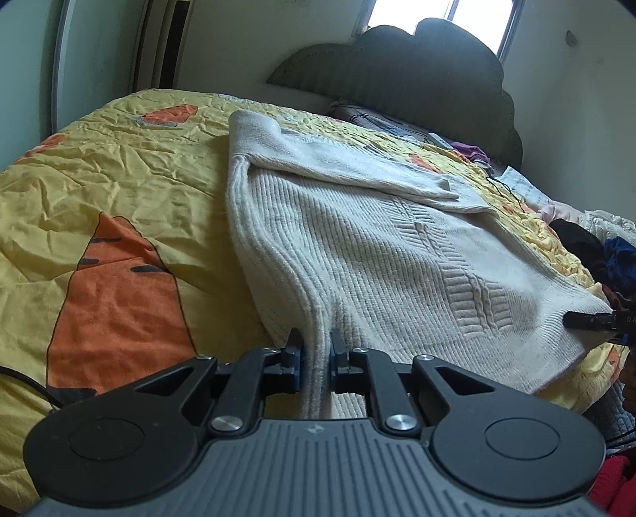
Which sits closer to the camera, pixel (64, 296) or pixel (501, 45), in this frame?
pixel (64, 296)
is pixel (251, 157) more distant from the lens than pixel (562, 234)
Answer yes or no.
no
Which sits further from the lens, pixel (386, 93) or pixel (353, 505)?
pixel (386, 93)
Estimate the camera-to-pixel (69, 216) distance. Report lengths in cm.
18.8 cm
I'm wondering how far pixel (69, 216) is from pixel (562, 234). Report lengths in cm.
118.5 cm
